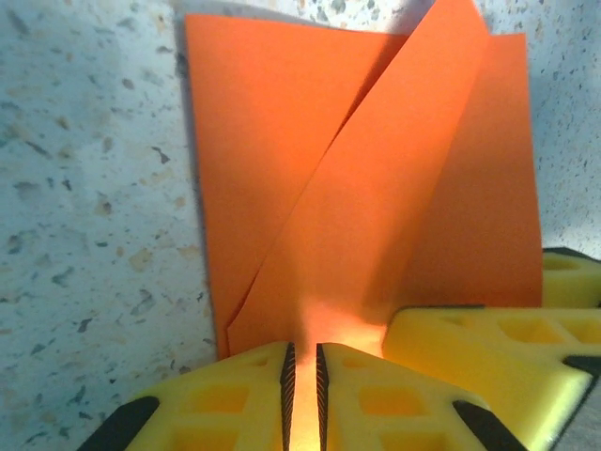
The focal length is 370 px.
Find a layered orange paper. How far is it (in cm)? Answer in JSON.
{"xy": [366, 164], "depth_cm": 8.7}
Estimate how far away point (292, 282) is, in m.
0.086
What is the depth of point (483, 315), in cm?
8.6
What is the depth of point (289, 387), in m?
0.084
